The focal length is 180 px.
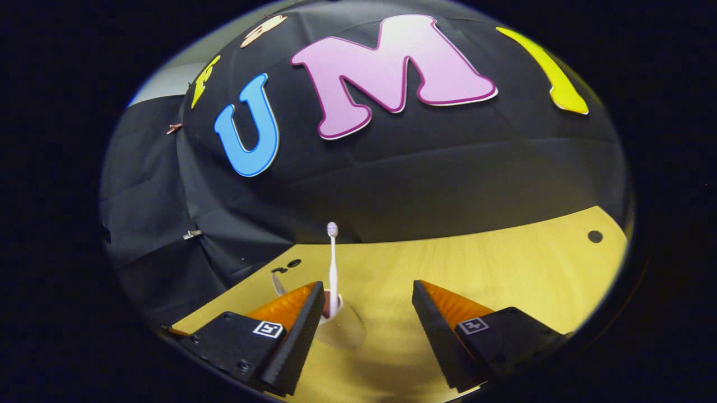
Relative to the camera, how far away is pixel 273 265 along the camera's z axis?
0.582 metres

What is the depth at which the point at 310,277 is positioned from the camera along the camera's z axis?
0.444 m

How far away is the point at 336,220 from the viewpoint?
1.703ft

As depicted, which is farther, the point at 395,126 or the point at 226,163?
the point at 226,163

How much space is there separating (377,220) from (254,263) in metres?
0.702

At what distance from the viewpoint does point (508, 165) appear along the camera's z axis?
0.256 meters

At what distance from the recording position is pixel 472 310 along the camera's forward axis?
3.04 inches

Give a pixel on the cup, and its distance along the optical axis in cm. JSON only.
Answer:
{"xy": [341, 330], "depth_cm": 17.3}

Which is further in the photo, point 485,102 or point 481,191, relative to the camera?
point 481,191

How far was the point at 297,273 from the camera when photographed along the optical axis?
483 mm

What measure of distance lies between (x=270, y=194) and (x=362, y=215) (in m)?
0.319

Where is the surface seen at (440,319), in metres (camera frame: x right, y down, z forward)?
(0.047, 0.075, 0.078)

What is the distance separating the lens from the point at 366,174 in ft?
1.285

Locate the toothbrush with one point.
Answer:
[333, 263]

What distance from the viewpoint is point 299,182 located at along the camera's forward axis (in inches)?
18.46

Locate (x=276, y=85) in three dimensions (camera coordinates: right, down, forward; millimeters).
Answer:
(-207, -341, 312)

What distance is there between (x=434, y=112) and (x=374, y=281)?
0.401m

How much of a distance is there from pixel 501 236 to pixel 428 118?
1.077 ft

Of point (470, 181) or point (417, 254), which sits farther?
point (417, 254)
